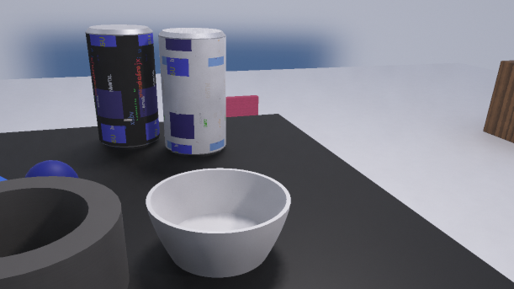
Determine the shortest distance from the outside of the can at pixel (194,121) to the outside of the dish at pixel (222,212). 12.1 cm
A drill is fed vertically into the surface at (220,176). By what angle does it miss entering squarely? 80 deg
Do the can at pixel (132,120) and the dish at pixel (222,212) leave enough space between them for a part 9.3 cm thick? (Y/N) Y
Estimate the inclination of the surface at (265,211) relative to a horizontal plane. 70 deg
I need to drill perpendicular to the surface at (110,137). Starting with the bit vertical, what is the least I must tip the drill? 90 deg
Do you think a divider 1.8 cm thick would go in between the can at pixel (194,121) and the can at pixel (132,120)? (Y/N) N
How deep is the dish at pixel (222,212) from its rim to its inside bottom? 3.1 cm
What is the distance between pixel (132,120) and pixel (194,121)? 7.1 cm
